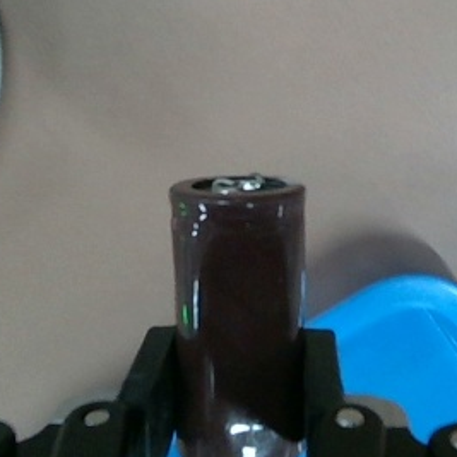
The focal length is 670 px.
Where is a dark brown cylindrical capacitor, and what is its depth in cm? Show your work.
Pixel: (238, 243)
Opposite edges: (178, 326), (300, 326)
Span in the image = 300 - 178 = 122 px
True span ~ 2.7 cm
Distance = focal length * true span / span in the image = 670 * 2.7 / 122 = 14.8 cm
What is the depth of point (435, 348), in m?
0.310
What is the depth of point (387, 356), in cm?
31.2
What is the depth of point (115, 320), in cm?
31.6
